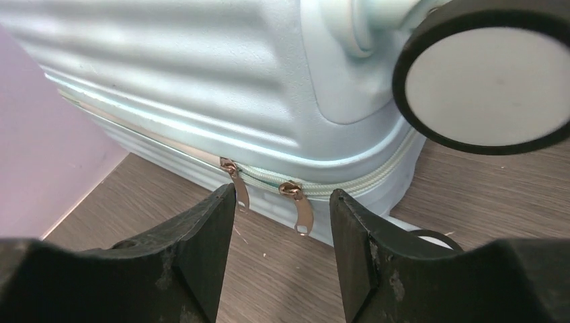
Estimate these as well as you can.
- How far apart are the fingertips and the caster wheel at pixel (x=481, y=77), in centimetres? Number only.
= 9.8
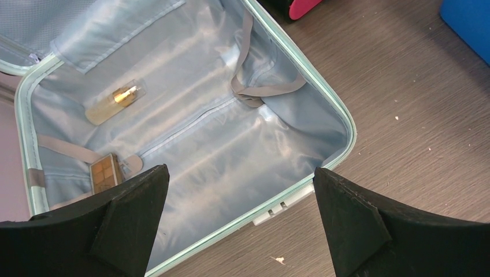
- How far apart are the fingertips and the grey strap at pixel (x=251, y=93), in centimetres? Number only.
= 28.4
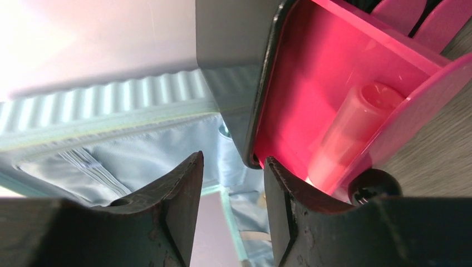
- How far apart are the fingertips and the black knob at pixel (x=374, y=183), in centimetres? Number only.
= 8.6
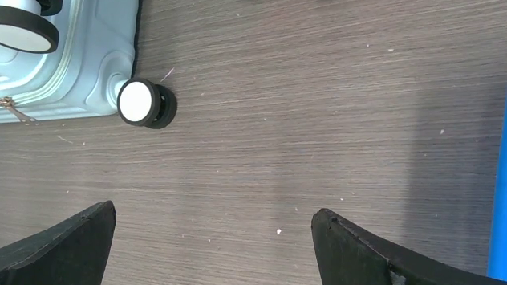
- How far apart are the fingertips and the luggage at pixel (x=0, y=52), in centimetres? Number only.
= 27.0
